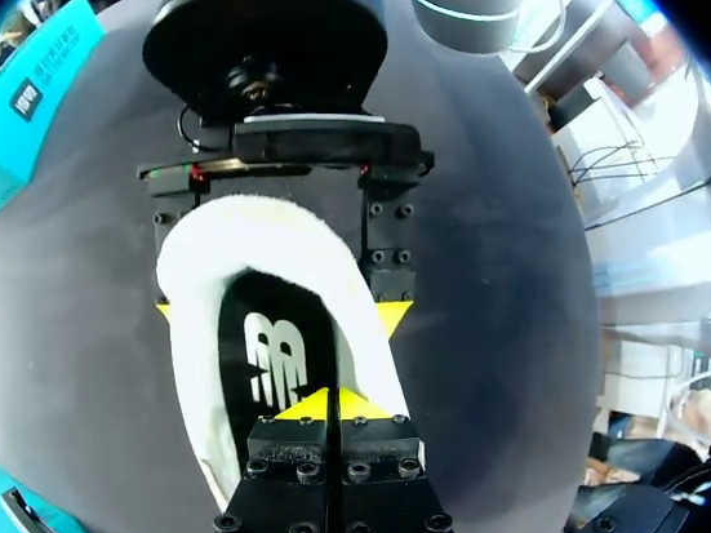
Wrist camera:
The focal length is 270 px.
Q1. Roughly how far is the black insole at pixel <271, 356> from the point at <250, 338> in the actual scene? In centimetres, please. Digits only.
A1. 1.3

Q2. What's the depth of the black insole at pixel <271, 356> in this frame? In centimetres, please. Digits only.
A2. 12.2

Q3. Length of the straight line joining the point at <318, 376> and the point at <505, 284>? In centimetres, please. Digits only.
A3. 16.1

